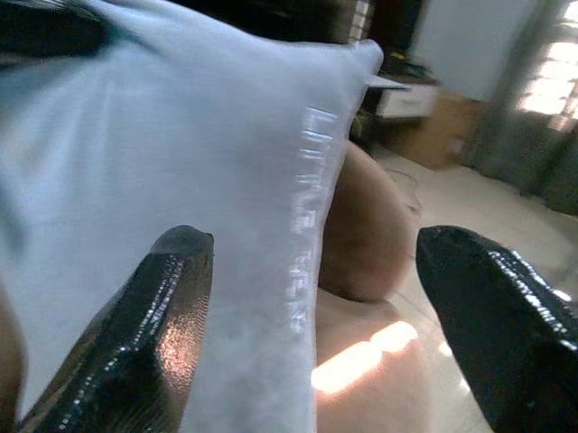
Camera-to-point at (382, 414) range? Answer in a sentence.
The range from the camera to the point at (382, 414) is 54.0cm.
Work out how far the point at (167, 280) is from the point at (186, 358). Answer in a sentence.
The point at (167, 280) and the point at (186, 358) sit about 1.9cm from each other.
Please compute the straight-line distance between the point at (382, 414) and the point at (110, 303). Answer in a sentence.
In the real scene, the point at (382, 414) and the point at (110, 303) are separated by 57.7cm, point to point.
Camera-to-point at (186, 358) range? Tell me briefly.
The camera depth at the point at (186, 358) is 7.5cm.
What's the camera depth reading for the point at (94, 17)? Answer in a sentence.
In this image, the depth of the point at (94, 17) is roughly 17.6cm.
